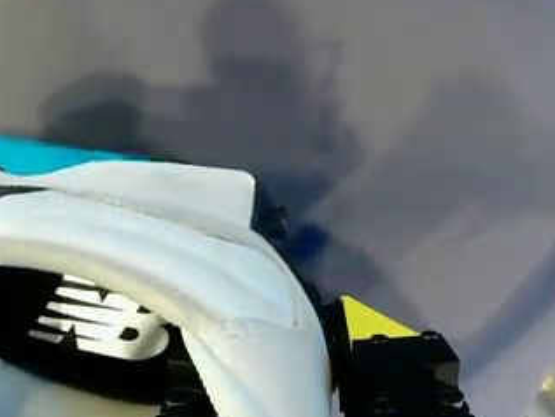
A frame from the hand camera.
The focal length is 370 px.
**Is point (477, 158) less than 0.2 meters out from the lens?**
no

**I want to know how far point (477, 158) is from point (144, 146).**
about 39.0 centimeters

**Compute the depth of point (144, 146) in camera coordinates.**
about 39.1 centimeters

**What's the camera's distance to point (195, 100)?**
about 37.6 centimeters

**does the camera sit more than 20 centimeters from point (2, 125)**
yes

